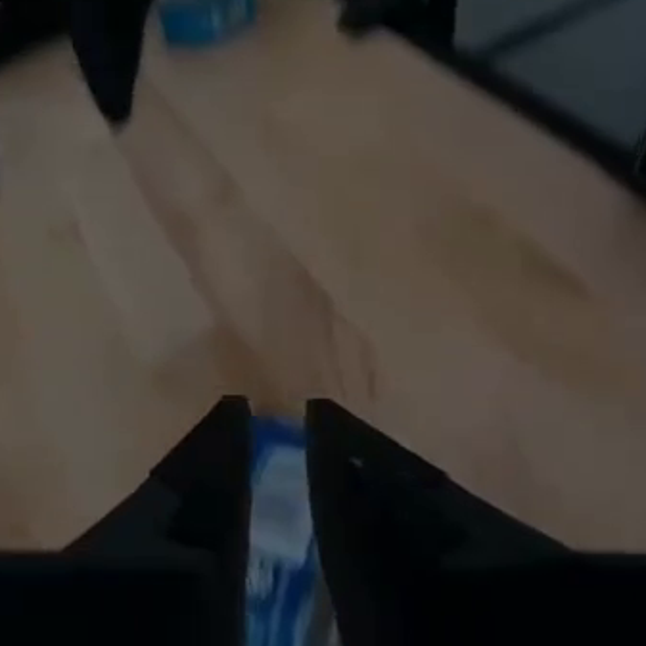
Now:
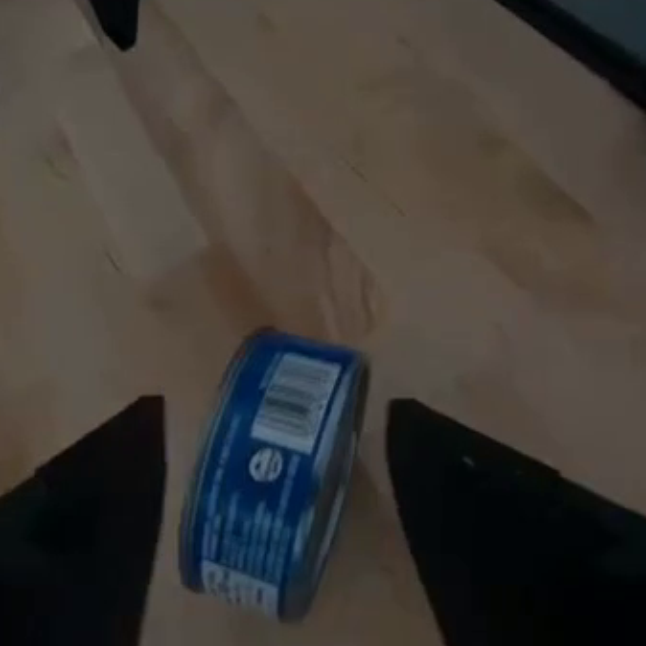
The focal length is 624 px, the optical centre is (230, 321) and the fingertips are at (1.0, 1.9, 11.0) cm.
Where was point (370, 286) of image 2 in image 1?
[372, 359]
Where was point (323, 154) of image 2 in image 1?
[325, 237]
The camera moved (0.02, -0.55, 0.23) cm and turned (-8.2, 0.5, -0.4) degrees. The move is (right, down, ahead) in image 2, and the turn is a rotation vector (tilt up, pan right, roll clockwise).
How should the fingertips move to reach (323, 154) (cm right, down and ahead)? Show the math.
In image 1: (325, 237)
Lens distortion: small, but the point shifts too little to triangulate reliably
Depth by eye ≈ 30.6 cm
Right of the camera = (x - centre x) * depth / focal length = (323 - 230) * 30.6 / 624 = 4.6 cm
Down from the camera = (y - centre y) * depth / focal length = (154 - 321) * 30.6 / 624 = -8.2 cm
From the fingertips = (right, down, depth) - fingertips = (4.6, -8.2, 30.6) - (1.0, 1.9, 11.0) = (3.6, -10.1, 19.6) cm
Would closing now pinch that exact spot? no
